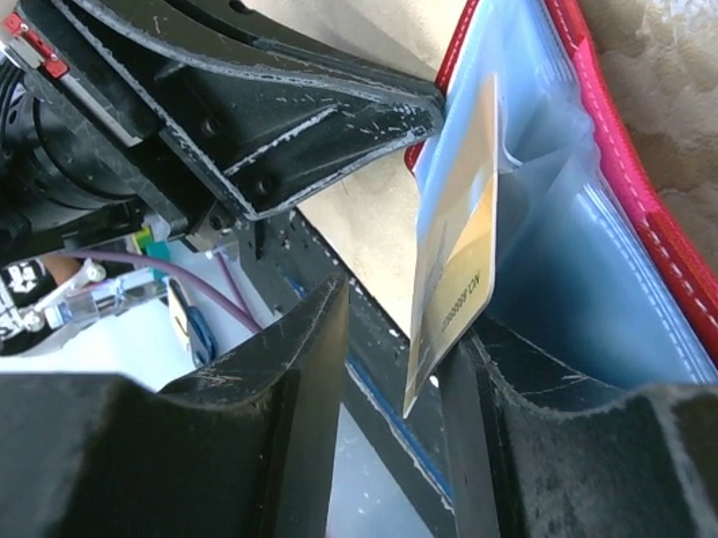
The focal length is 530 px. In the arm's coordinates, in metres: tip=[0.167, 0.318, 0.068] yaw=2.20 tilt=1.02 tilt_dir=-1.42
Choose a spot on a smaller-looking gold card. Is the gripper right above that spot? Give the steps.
Smaller-looking gold card: pixel (455, 273)
Going straight down, the gripper lands at: (523, 232)
Offset right in the image ≈ 0.027 m (as if seen from straight overhead; perspective puts the point's pixel left of the landing spot)
Offset up in the image ≈ 0.019 m (as if seen from straight overhead; perspective puts the point's pixel below the landing spot)
Image right, in the arm's axes = (cos(yaw), sin(yaw)) = (cos(2.20), sin(2.20)) = (-0.589, 0.808)
Image up, in the arm's axes = (-sin(yaw), cos(yaw)) = (-0.808, -0.589)
Move = offset right * image right + offset up * image up = 0.027 * (-0.589, 0.808) + 0.019 * (-0.808, -0.589) = (-0.031, 0.011) m
New position = tip + move = (0.167, 0.318) + (-0.031, 0.011) = (0.136, 0.329) m
Length of the move = sqrt((-0.031)^2 + 0.011^2) = 0.033 m
Lined up (within 0.02 m)? 0.033 >= 0.02, so no
